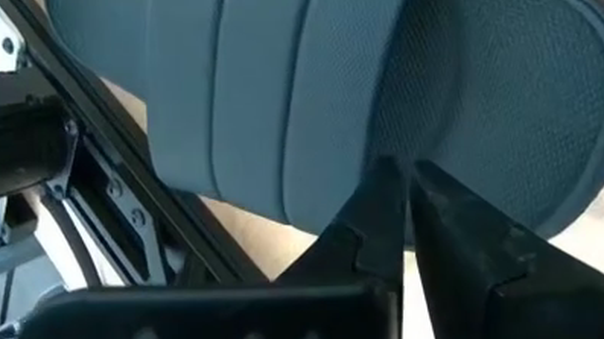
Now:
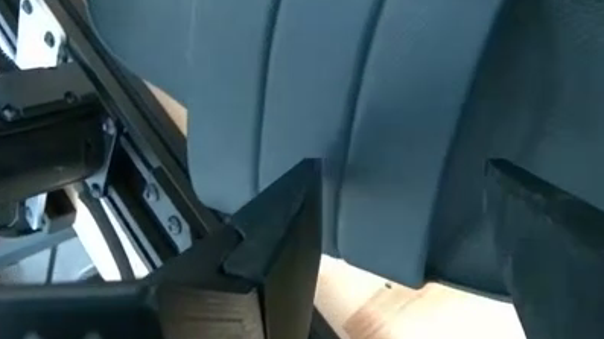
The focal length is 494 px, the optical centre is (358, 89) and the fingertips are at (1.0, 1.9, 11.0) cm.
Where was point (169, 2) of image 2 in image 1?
[127, 2]
